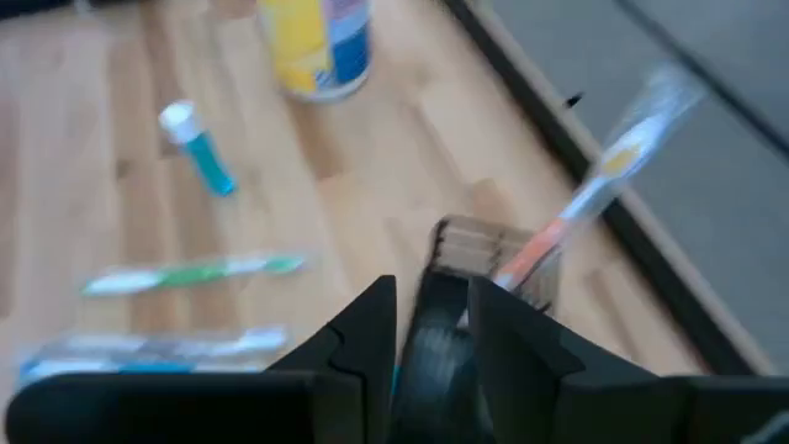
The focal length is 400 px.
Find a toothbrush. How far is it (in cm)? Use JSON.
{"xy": [125, 281], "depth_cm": 33.0}
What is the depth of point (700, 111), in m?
1.531
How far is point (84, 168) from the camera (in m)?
0.389
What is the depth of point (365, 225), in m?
0.358
